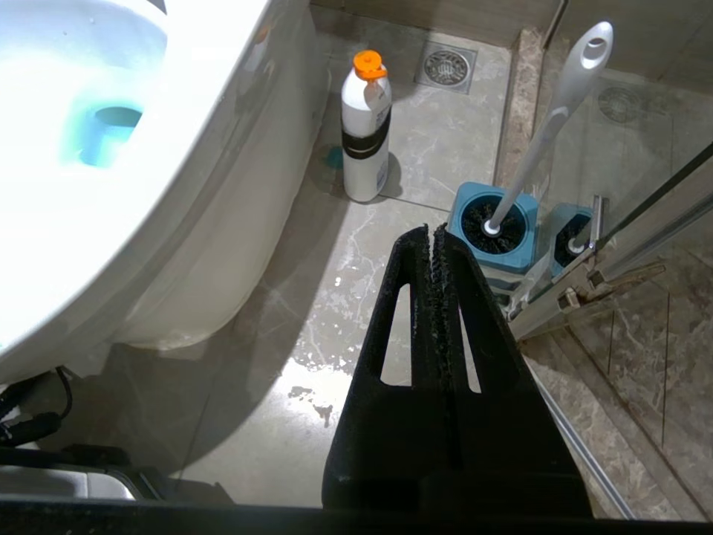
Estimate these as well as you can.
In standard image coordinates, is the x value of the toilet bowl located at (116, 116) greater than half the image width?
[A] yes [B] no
B

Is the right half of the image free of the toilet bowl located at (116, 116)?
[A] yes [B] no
A

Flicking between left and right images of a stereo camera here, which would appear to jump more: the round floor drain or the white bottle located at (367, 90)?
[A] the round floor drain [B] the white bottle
B

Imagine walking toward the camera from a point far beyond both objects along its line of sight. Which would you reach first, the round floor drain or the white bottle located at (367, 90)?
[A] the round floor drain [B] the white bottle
A

